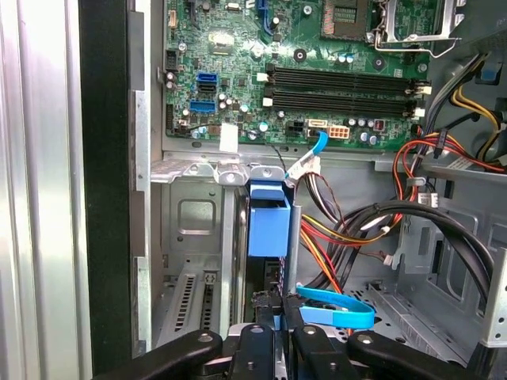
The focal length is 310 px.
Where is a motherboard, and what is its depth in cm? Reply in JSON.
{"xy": [286, 70], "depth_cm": 28.3}
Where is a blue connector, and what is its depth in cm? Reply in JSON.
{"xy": [198, 106], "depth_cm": 28.6}
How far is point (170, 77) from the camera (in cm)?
27.9
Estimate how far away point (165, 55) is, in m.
0.275
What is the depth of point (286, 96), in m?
0.287
